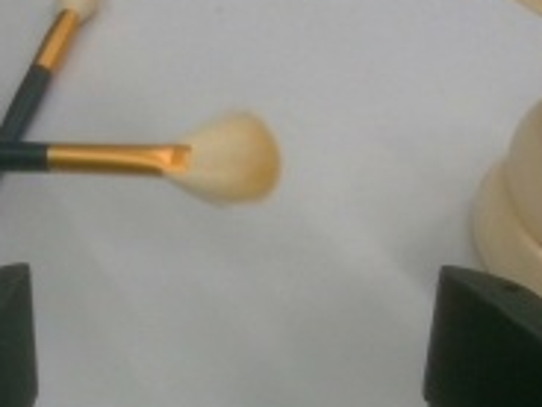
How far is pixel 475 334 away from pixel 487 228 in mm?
192

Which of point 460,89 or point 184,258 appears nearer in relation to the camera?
point 184,258

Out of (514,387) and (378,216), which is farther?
(378,216)

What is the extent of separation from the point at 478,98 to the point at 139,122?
179 mm

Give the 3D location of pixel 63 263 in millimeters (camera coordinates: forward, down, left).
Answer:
(253, 25, 86)

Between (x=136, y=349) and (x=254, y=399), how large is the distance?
48 mm

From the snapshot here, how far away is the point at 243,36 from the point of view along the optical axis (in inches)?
14.41

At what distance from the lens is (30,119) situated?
11.61 inches

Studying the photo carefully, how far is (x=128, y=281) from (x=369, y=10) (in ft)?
0.77

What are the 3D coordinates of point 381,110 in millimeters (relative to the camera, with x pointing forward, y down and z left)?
(345, -46, -54)

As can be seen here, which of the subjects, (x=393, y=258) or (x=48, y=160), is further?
(x=393, y=258)

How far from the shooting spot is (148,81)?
33.2 cm

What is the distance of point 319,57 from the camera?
0.36 m

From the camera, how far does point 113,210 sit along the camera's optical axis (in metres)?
0.28

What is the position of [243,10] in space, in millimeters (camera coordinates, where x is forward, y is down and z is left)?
(382, -110, 18)

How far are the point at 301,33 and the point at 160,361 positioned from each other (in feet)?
0.71

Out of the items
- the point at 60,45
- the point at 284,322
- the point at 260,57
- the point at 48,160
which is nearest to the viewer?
the point at 48,160

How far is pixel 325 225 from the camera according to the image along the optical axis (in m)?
0.29

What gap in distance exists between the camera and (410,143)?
1.091ft

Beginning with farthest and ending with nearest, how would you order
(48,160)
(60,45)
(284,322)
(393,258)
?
(60,45)
(393,258)
(284,322)
(48,160)

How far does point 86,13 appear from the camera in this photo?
13.70 inches

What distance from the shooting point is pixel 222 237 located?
0.28 metres

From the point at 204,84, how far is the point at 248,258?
109mm
